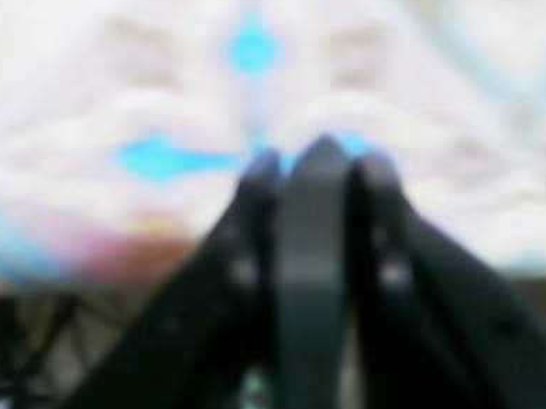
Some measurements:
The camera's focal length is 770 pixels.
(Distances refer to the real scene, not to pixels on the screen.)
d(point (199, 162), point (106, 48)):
29 millimetres
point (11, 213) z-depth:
159 millimetres
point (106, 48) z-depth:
161 millimetres
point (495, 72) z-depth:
172 millimetres
